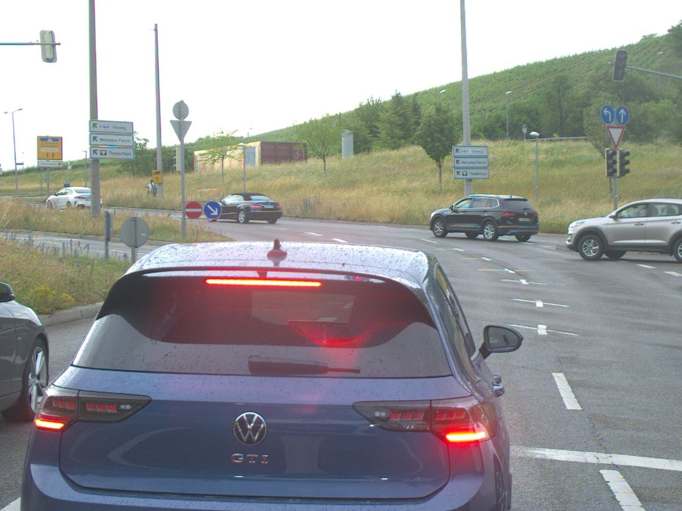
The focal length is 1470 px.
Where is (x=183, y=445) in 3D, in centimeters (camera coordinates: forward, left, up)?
(469, 51, -60)

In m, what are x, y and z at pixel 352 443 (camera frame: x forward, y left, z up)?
(4.67, -0.04, -0.60)

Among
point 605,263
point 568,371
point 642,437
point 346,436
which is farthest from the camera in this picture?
point 605,263

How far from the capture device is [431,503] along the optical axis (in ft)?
15.4

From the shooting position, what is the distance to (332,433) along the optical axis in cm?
467

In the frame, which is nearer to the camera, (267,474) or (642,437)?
(267,474)

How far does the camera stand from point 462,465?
478 centimetres

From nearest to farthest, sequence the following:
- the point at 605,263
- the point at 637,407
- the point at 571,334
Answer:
the point at 637,407, the point at 571,334, the point at 605,263

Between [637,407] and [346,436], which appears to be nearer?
[346,436]

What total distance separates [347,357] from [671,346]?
46.9 feet

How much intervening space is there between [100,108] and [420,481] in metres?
54.8

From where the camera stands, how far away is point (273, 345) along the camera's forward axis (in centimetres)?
492

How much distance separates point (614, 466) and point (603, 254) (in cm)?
2980

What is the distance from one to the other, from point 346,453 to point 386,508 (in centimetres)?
22

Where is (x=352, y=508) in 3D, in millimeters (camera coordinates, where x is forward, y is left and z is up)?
(4707, -38, -808)

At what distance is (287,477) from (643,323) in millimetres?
18101

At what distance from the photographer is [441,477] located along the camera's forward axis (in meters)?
4.69

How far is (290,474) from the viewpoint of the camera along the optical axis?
4679 millimetres

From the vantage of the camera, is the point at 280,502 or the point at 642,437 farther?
the point at 642,437

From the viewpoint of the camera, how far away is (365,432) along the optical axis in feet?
15.3

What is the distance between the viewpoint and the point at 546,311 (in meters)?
23.7

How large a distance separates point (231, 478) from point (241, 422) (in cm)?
18

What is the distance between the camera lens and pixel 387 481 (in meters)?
4.68
